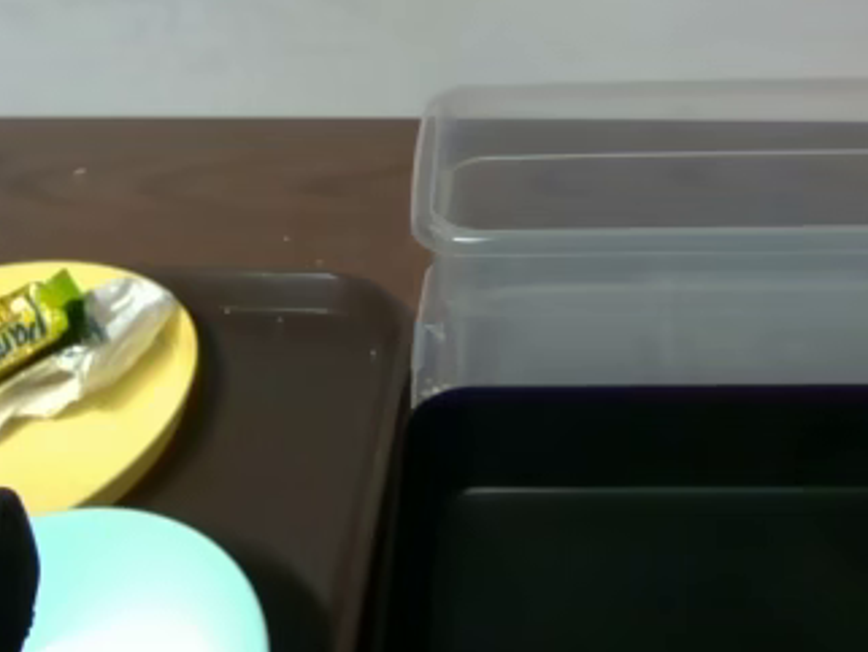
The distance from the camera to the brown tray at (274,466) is 33.3 cm.
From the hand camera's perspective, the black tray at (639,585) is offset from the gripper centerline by 14.8 cm down.
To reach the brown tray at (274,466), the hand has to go left.
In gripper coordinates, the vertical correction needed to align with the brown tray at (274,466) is 14.5 cm down.
